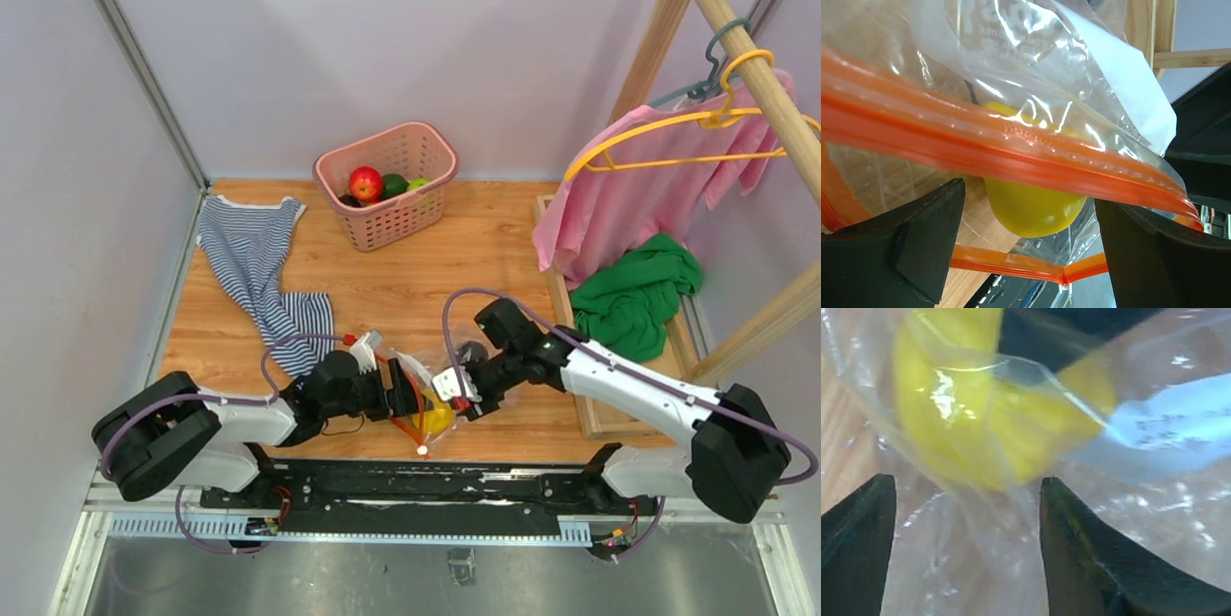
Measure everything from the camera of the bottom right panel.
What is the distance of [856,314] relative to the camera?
19.6 centimetres

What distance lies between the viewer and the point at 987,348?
0.508ft

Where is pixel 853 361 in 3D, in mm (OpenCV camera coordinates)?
(-67, -39, 206)

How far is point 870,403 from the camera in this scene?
21.2cm

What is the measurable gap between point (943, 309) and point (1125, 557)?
0.344ft

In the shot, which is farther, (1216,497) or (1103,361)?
(1216,497)

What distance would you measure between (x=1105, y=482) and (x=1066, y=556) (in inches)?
5.66

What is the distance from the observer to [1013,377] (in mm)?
153

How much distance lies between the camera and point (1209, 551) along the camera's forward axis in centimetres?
26.6

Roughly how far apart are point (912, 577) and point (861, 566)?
0.123m

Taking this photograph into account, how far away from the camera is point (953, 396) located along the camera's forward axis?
0.163 metres

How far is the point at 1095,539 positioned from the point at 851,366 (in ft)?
0.469

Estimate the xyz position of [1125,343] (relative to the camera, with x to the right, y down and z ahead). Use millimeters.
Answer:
(26, -32, 145)

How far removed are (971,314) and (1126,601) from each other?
11.2 cm

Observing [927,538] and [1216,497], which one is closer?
[927,538]

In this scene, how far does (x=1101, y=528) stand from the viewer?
108 mm

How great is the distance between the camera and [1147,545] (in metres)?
0.257

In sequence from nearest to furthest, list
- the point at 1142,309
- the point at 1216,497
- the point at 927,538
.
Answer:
the point at 1142,309
the point at 927,538
the point at 1216,497

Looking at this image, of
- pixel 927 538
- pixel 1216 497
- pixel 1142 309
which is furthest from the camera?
pixel 1216 497

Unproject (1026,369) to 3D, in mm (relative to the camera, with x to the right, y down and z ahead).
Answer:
(0, -26, 151)

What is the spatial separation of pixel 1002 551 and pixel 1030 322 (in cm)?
12.6

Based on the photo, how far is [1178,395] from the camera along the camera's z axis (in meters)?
0.151
